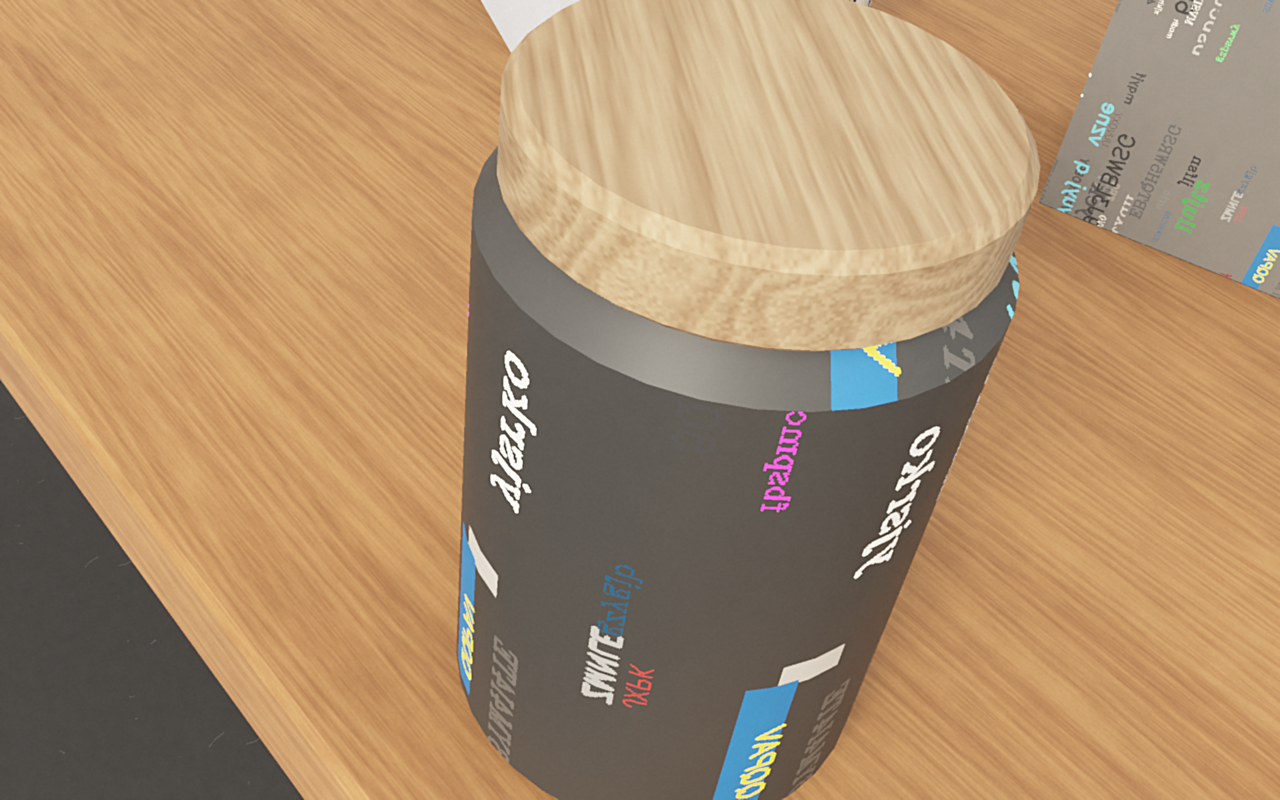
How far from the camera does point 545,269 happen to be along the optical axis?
0.160 meters

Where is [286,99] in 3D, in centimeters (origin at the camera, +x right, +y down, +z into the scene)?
(-10.6, -9.0, 38.4)

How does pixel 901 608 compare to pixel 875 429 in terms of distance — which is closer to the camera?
pixel 875 429

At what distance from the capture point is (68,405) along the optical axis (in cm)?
28.3

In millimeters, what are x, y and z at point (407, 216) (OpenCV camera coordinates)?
(-63, -50, 348)

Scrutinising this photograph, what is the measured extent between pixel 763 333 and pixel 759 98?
3.6 centimetres

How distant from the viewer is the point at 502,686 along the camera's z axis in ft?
0.698

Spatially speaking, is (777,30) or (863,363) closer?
(863,363)

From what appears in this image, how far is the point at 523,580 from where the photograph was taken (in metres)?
0.191

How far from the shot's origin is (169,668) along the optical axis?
1.029 metres

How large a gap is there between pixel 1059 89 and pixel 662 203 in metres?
0.346

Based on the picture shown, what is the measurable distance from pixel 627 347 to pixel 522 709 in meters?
0.083

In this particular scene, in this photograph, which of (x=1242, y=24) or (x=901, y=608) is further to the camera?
(x=1242, y=24)

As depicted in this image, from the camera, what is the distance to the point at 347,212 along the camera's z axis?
0.346 metres

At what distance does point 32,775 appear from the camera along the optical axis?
3.115 feet

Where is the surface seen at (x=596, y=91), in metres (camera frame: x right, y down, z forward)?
(-0.005, -0.039, 0.161)

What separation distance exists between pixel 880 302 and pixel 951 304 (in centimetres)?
1.2

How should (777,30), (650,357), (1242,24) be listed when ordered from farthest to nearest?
(1242,24) → (777,30) → (650,357)

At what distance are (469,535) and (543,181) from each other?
2.91 inches

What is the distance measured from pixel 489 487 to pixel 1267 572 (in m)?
0.194

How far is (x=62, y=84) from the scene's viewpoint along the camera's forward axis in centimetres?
37.5

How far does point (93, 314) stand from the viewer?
12.00 inches

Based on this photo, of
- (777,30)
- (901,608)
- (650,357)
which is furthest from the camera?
(901,608)
